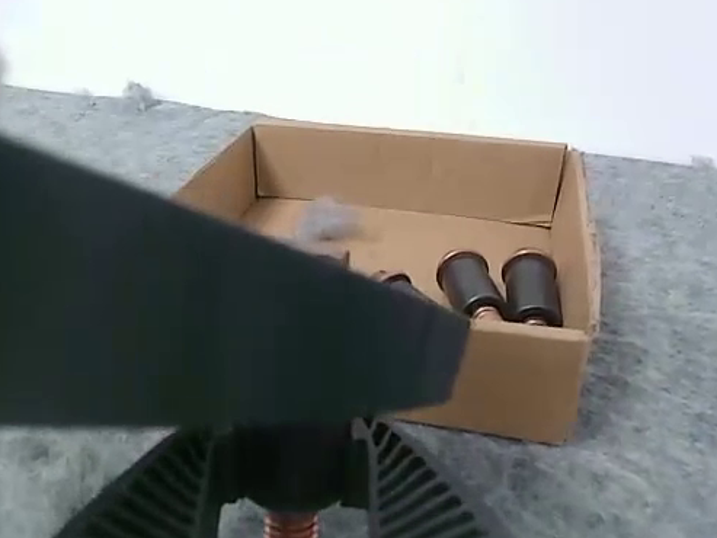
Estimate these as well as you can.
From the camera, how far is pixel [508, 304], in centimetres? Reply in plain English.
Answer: In this image, the depth of pixel [508, 304] is roughly 24.1 cm.
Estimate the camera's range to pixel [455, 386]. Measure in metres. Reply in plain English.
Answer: From the viewpoint of this photo, pixel [455, 386] is 0.197 m away.
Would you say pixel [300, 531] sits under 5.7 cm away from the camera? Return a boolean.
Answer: False
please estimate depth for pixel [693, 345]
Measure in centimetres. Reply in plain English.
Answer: Pixel [693, 345] sits 24.2 cm from the camera.
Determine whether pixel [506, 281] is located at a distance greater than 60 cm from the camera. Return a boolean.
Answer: False
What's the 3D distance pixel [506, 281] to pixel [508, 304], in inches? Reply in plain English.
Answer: The distance separating pixel [506, 281] and pixel [508, 304] is roughly 0.6 in.
